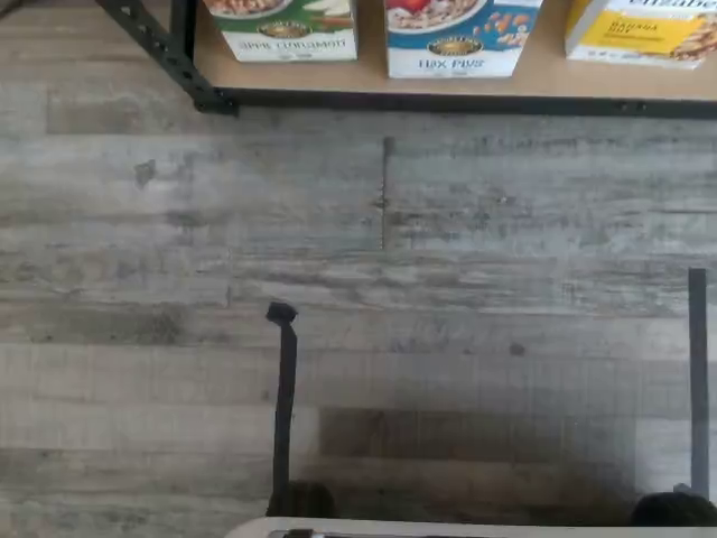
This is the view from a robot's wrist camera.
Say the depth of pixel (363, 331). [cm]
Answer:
~77.5 cm
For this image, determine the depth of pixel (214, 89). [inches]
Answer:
~28.1 in
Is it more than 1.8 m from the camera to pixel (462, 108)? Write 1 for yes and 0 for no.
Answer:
0
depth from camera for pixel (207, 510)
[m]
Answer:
~0.783 m
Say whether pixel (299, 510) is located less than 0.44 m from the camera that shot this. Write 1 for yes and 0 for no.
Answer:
0
